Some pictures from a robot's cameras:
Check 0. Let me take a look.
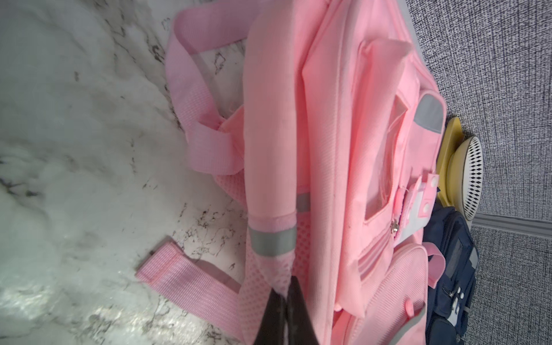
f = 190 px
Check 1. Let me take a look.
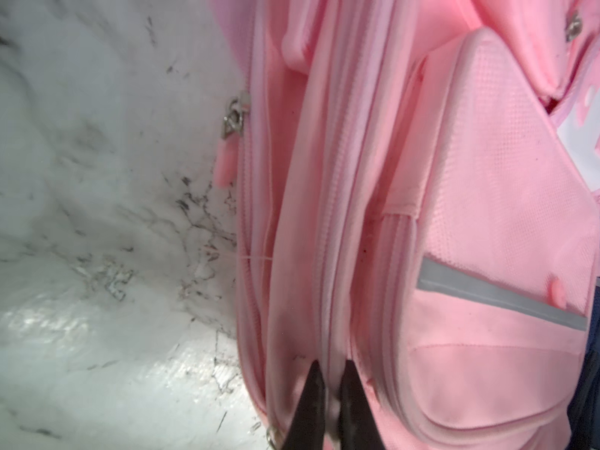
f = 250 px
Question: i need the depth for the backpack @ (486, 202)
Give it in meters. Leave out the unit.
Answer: 0.097

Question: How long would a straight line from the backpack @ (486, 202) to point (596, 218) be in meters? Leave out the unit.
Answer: 0.153

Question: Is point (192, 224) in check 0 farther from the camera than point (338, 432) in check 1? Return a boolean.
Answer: True

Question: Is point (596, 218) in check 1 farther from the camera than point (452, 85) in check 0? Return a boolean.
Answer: False

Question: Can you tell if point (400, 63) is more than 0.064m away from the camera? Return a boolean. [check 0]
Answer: True

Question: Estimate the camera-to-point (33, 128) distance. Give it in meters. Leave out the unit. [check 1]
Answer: 0.097

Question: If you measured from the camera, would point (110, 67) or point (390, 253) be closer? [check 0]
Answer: point (110, 67)

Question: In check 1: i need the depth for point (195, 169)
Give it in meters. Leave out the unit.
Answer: 0.118

